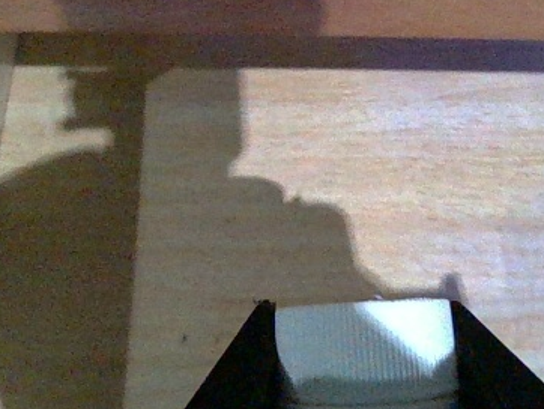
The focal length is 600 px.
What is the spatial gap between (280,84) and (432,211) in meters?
0.076

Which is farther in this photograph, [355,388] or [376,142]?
[376,142]

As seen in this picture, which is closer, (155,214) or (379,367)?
(379,367)

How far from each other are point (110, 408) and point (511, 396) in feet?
0.493

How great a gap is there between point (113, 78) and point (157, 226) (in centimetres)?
6.4

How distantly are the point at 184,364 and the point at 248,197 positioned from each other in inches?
2.41

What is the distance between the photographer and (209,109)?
0.754ft

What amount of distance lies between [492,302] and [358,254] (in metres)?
0.049

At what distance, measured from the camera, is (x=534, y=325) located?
199 millimetres

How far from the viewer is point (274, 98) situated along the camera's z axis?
23.1 cm

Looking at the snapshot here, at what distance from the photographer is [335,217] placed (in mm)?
214

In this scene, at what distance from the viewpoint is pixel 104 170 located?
0.222 metres

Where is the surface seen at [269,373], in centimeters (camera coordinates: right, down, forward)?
(0.0, 2.3, 8.3)

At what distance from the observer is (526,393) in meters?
0.075

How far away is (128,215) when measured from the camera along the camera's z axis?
0.216m

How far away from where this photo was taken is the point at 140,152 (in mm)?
224

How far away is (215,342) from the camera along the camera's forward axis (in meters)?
0.200

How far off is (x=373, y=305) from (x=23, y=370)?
15.2cm

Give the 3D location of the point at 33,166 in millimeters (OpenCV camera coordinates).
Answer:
(-87, -14, 223)

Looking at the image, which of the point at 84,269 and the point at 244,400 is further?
the point at 84,269

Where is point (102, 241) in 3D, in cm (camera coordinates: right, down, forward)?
(-5.9, 1.3, 21.3)
